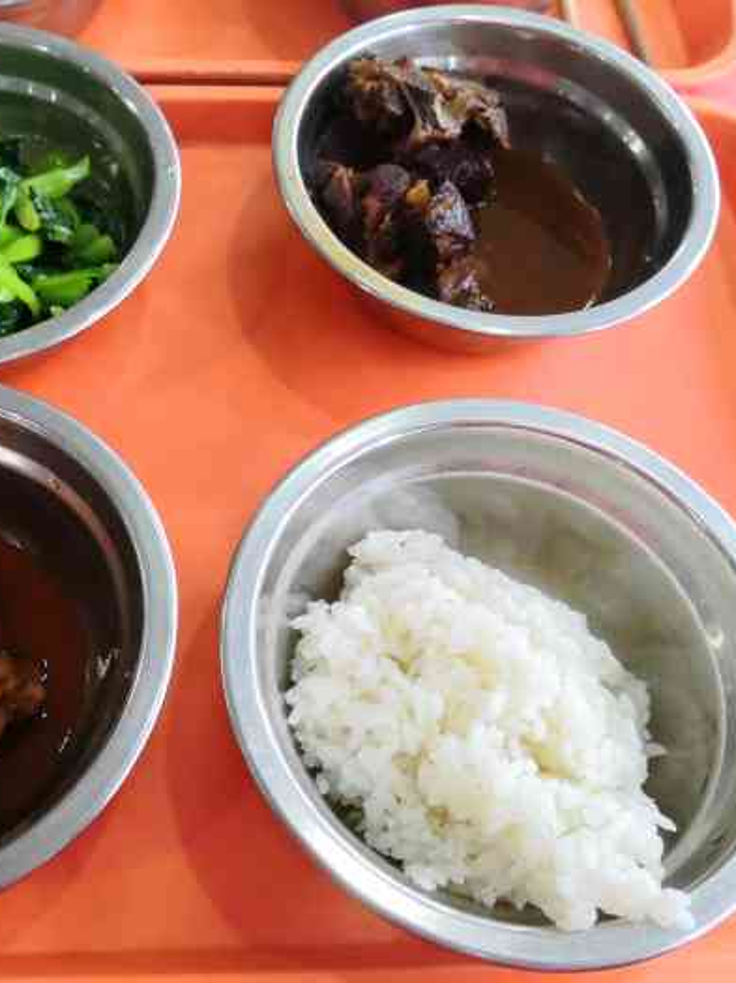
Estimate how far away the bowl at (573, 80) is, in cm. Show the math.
Edges: (276, 178), (720, 178)
Actual span ≈ 14.4 cm
Apparent span = 720 - 276 = 444 px
Focal length ≈ 1020 px
Distance = focal length × actual span / apparent span = 1020 × 14.4 / 444 = 33.1 cm
